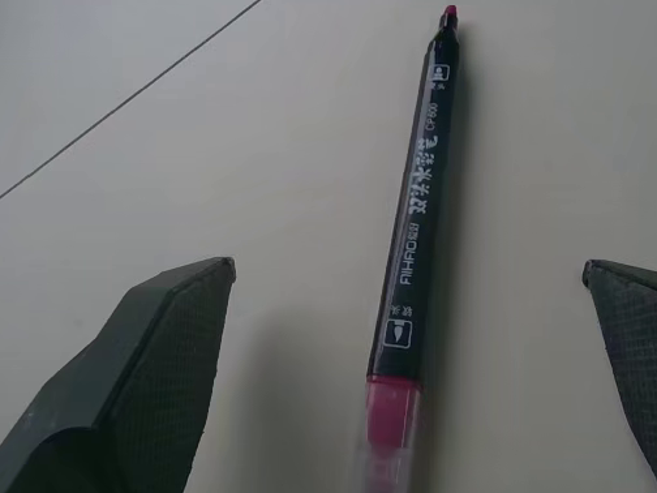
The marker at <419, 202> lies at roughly 11.1 centimeters from the camera.
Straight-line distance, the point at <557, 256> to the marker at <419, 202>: 3.2 centimeters.
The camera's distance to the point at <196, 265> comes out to 9.2 centimeters.
